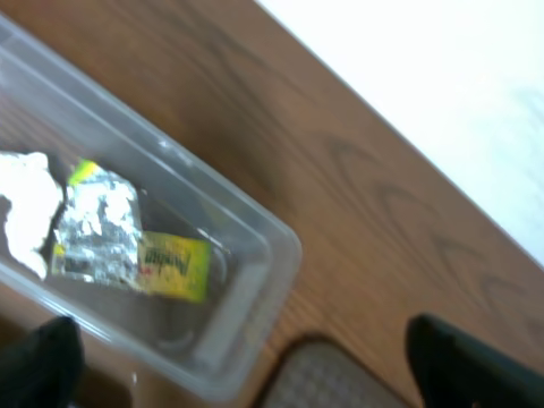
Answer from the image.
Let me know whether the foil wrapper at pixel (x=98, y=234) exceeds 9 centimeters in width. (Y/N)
N

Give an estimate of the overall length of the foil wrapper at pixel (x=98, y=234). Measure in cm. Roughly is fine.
9 centimeters

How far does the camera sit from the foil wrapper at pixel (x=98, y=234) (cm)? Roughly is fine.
29 centimeters

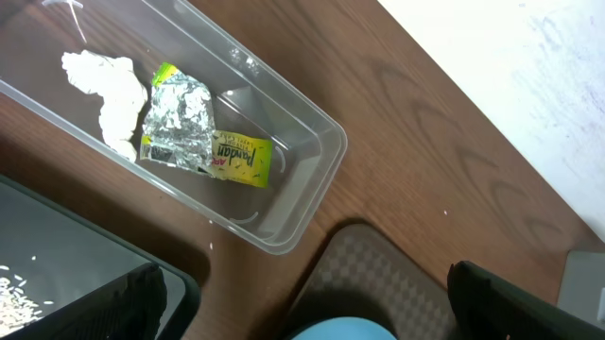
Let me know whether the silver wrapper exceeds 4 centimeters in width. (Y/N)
Y

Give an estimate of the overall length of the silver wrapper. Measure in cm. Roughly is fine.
9 centimeters

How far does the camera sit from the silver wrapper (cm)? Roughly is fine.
29 centimeters

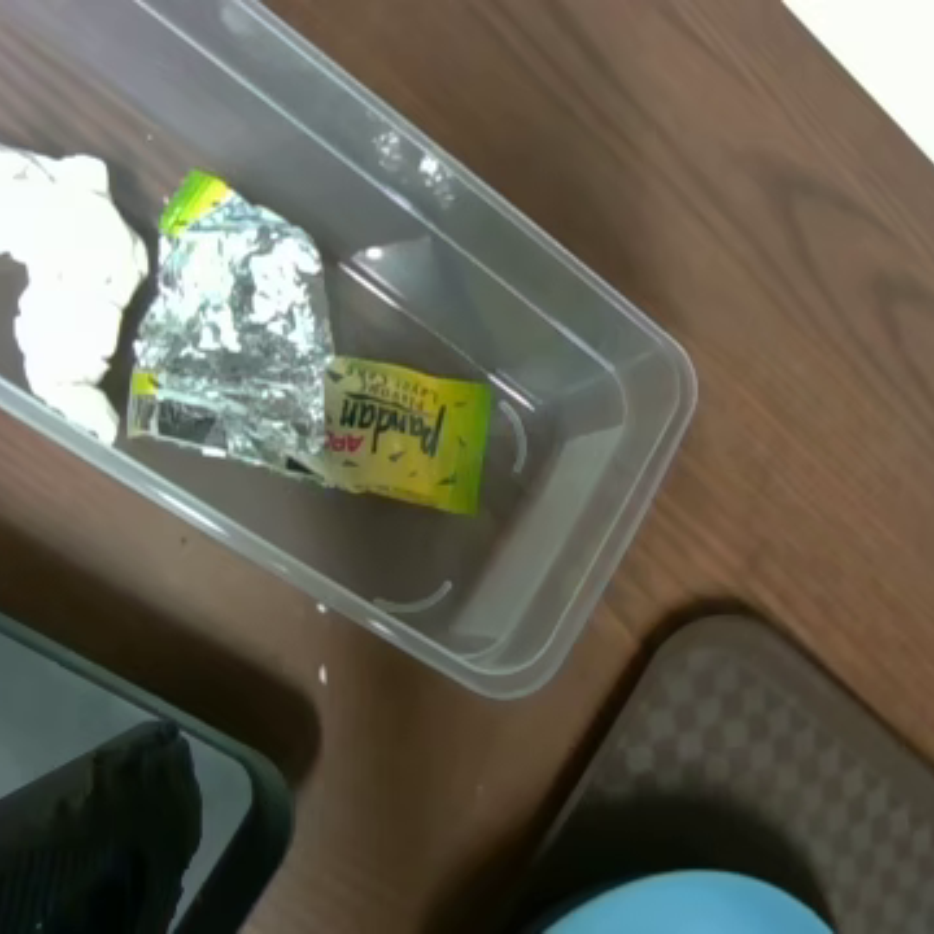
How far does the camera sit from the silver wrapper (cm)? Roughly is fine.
29 centimeters

